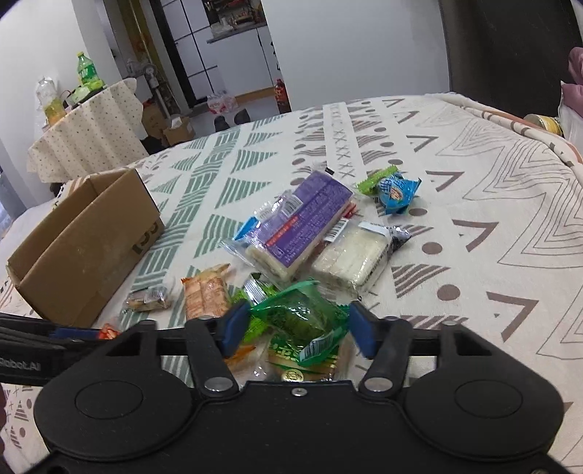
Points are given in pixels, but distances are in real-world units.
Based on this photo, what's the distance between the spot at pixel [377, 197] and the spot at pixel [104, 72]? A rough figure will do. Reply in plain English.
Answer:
198 centimetres or so.
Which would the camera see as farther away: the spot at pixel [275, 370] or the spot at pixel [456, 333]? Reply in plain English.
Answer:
It would be the spot at pixel [275, 370].
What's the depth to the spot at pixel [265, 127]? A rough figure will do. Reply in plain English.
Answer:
Looks like 50 centimetres.
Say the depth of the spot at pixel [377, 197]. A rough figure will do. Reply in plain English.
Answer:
I'd say 26 centimetres.
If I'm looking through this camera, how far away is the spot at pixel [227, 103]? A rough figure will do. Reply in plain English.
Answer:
That's 229 centimetres.
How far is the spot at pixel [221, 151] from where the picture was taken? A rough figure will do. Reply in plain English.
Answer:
Approximately 48 centimetres.
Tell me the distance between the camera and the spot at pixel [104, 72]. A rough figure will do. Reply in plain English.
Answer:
119 centimetres.
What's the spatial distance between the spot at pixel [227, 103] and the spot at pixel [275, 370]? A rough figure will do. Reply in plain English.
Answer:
roughly 262 centimetres
